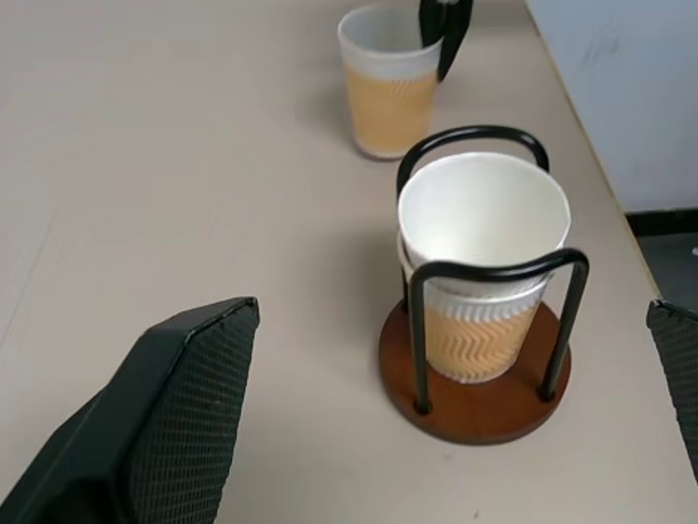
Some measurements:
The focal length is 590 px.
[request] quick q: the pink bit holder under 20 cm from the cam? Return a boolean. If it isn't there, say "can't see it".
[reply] can't see it
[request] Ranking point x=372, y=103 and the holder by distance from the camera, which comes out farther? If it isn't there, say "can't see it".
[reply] point x=372, y=103
